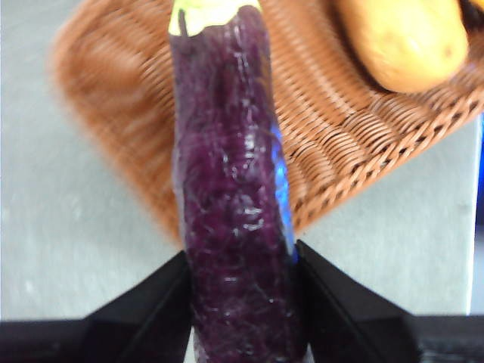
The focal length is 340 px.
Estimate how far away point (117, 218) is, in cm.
40.7
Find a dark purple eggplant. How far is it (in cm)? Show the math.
Location: (231, 190)
Edges: (175, 188), (287, 175)
Apparent span = √((287 - 175)² + (188 - 175)²) = 113 px
True span ≈ 3.3 cm
Depth = focal length × true span / apparent span = 340 × 3.3 / 113 = 9.9 cm
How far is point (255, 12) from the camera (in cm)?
10.0
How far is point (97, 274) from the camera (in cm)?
42.6
